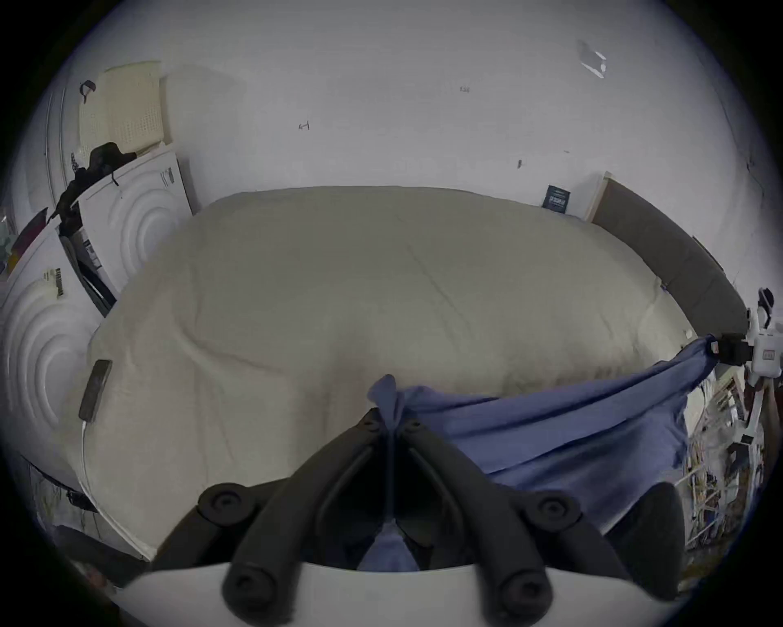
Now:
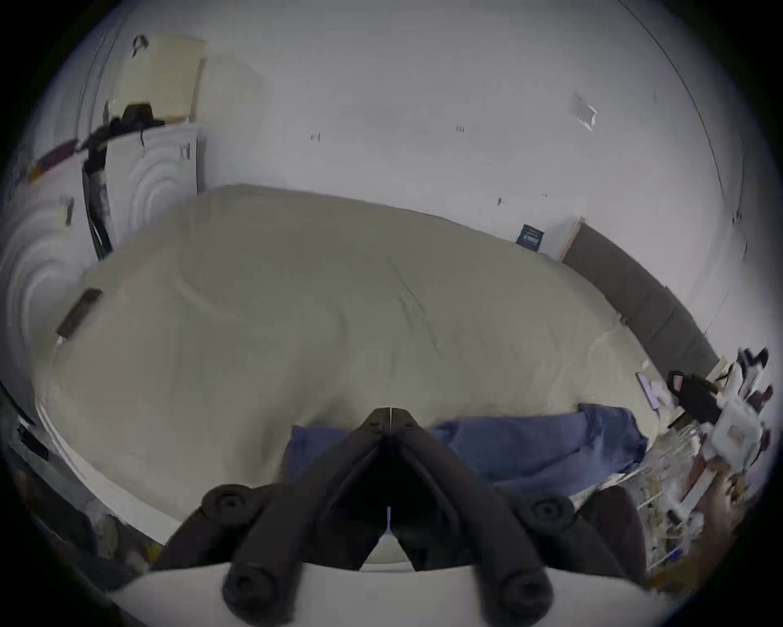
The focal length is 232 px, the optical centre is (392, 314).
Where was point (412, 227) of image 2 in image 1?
[431, 210]
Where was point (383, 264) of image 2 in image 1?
[408, 270]
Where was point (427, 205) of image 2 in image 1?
[442, 178]
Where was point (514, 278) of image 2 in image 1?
[553, 256]
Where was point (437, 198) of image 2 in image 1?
[451, 169]
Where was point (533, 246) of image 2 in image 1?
[560, 208]
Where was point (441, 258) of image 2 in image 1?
[472, 246]
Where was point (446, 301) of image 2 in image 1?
[488, 309]
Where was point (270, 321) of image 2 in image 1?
[289, 380]
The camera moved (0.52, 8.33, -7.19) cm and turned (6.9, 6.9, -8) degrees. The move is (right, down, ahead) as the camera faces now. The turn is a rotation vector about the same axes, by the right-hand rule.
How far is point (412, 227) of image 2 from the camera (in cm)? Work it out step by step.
Same point in image 1: (431, 210)
Lens distortion: too large to triangulate
Estimated depth ≈ 80.3 cm
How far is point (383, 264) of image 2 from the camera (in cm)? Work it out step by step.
Same point in image 1: (408, 270)
Lens distortion: small
Without the rotation = (408, 270) rotated by (-6.9, -6.9, 8) degrees = (384, 299)
Shift in y = 299 − 264 = 35 px
Pixels from centre = 299 − 314 = -15 px
Depth = (focal length × move down − pixels from centre × move ahead) ÷ shift = (232 × 8.33 − (-15) × (-7.19)) ÷ 35 = (1932.56 − 107.85) ÷ 35 = 1824.71 ÷ 35 = 52.1 cm
